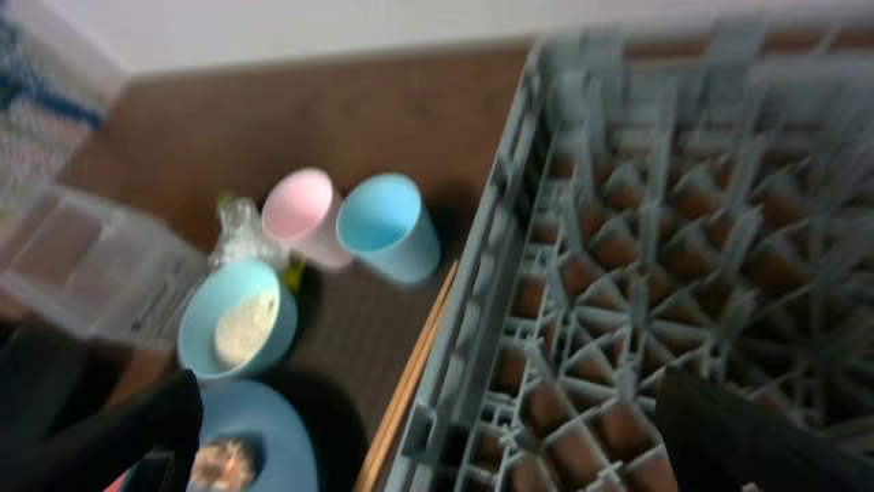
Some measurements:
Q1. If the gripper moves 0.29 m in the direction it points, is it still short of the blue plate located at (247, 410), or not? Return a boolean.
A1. False

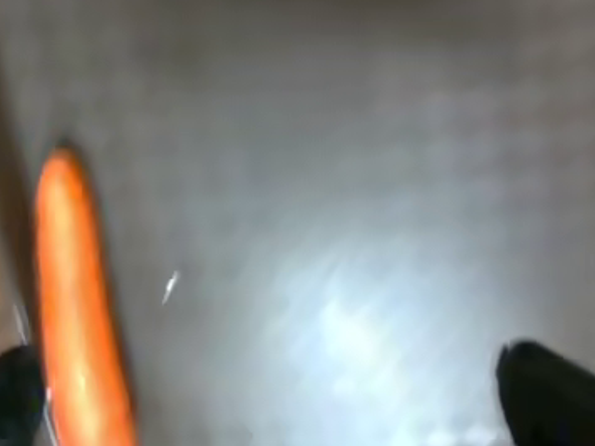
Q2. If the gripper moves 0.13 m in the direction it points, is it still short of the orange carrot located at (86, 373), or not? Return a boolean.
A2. False

